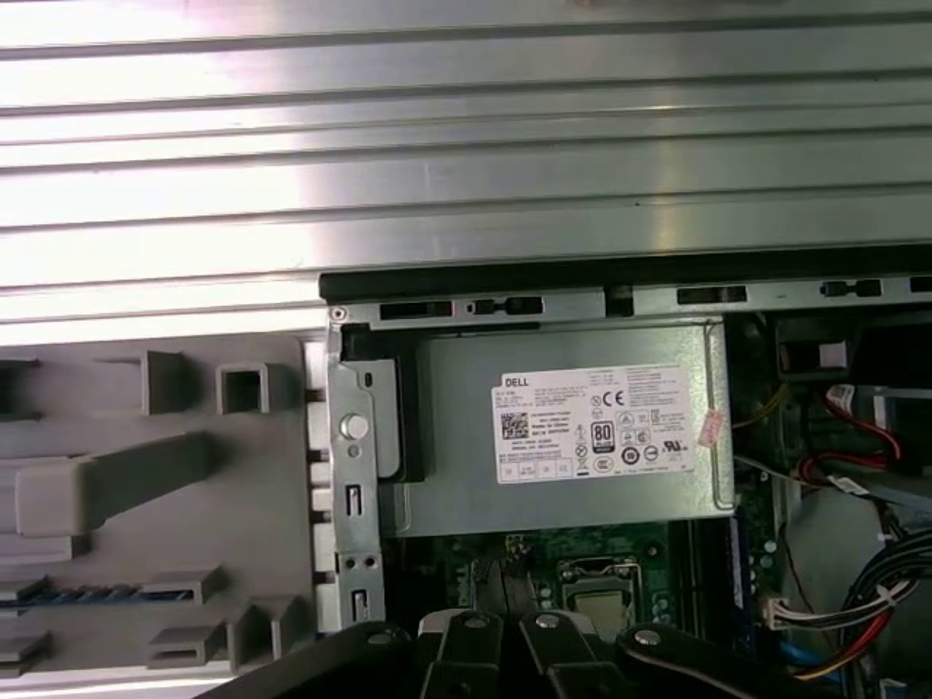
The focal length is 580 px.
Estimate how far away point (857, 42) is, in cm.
39.2
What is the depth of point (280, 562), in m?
0.369
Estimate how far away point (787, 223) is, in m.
0.388
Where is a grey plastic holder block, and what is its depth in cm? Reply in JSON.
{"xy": [66, 498], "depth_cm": 23.1}
